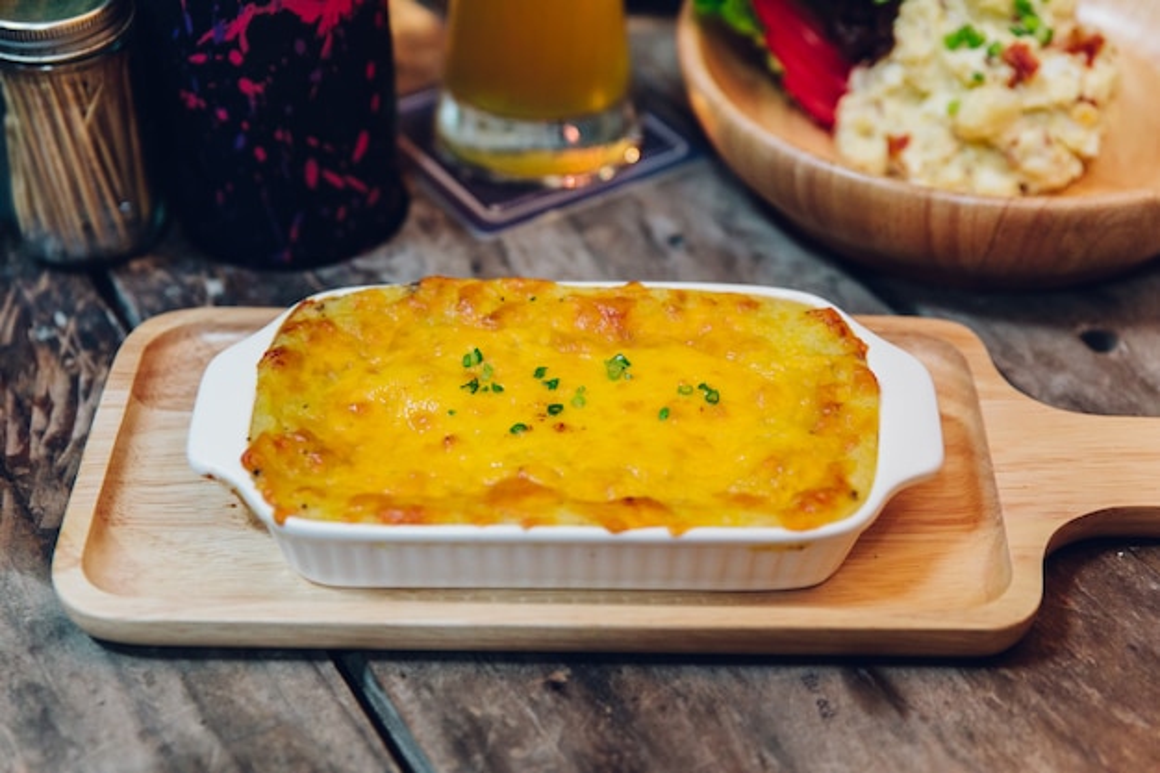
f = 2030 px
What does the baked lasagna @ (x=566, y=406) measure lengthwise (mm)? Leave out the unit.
177
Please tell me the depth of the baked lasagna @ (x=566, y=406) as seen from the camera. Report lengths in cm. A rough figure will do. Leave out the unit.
58
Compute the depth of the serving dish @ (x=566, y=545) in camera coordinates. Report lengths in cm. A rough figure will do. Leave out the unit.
55
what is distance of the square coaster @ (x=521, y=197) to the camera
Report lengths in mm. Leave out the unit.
759
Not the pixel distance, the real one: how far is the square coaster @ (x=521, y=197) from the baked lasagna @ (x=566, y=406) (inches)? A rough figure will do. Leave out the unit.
8
